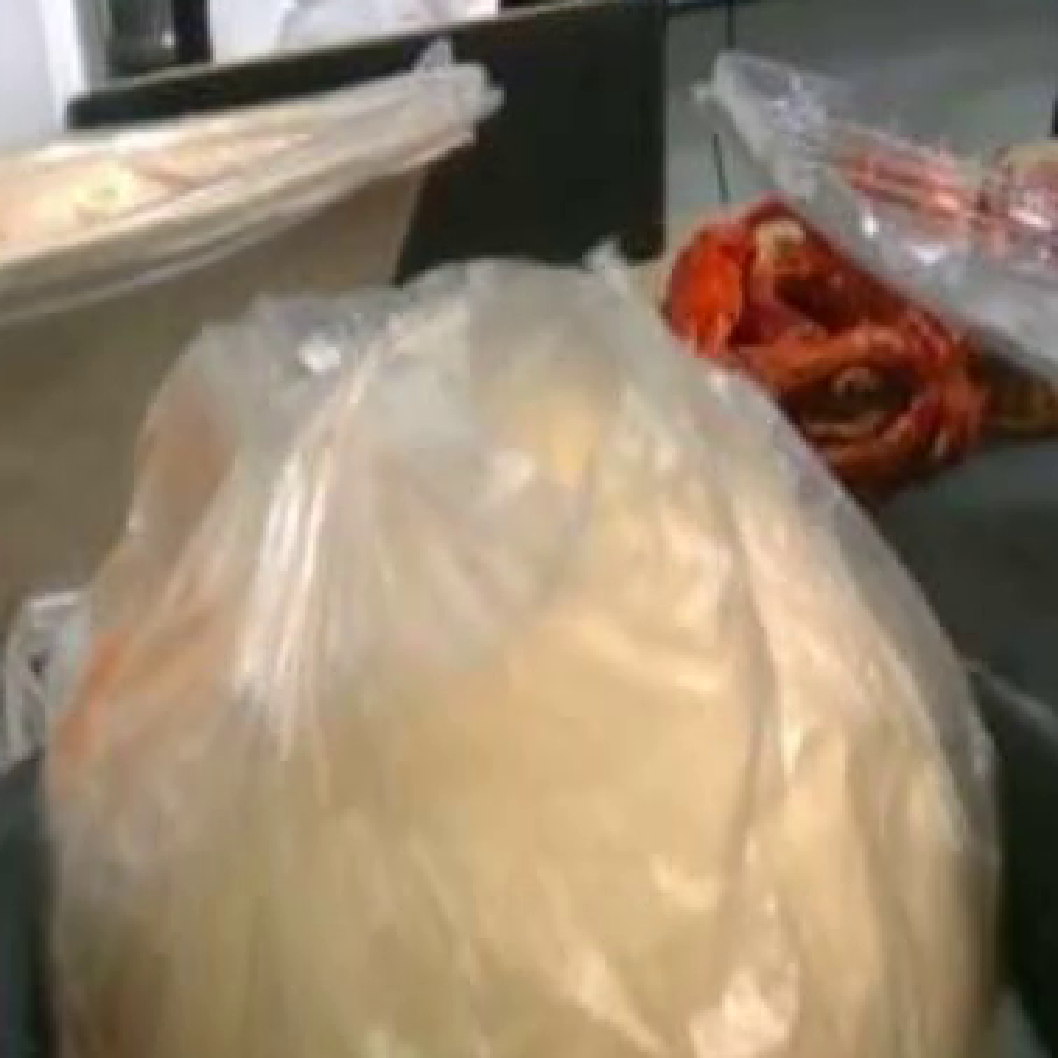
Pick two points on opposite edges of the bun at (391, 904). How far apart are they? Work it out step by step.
Real size ≈ 8.1 cm
Opposite edges: (48, 904), (995, 904)
Size in the image = 995 - 48 = 947 px
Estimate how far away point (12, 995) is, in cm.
11.0
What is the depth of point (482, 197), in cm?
52.2
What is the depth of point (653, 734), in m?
0.10
